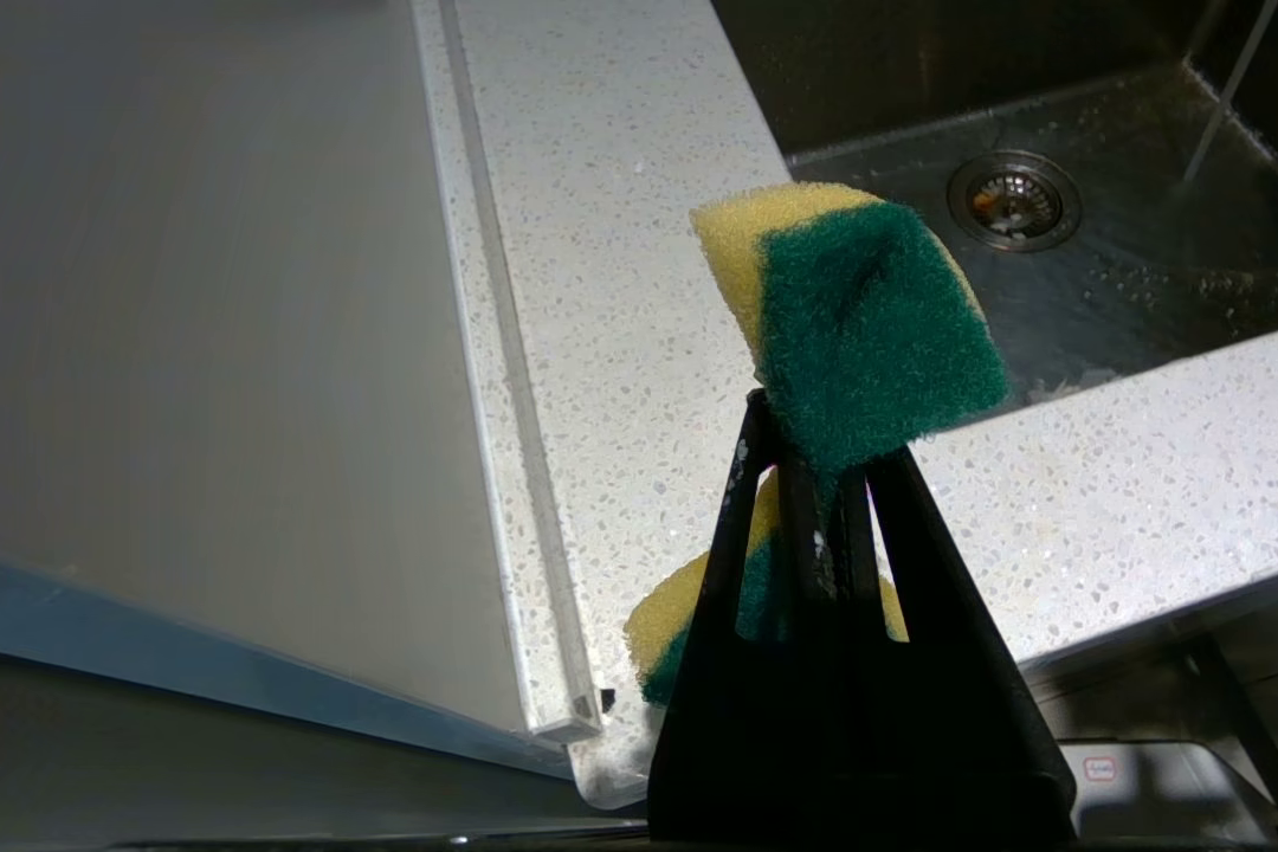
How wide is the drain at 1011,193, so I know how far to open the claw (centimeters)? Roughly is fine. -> 12 cm.
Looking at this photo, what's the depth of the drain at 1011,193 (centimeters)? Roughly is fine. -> 68 cm.
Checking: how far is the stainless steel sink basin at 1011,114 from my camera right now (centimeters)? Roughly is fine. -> 72 cm.
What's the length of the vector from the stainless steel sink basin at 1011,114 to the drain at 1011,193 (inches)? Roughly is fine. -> 4 in.
